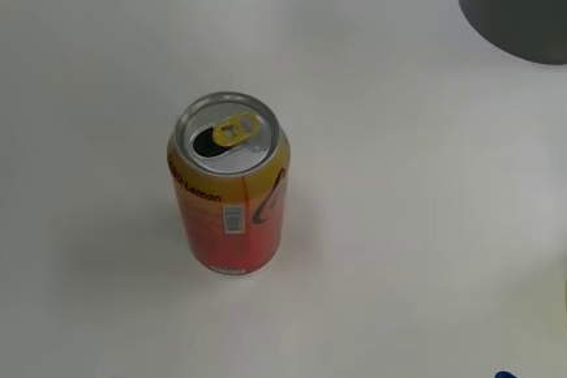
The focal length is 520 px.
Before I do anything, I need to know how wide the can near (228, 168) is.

6 centimetres

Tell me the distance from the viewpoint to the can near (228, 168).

25 centimetres

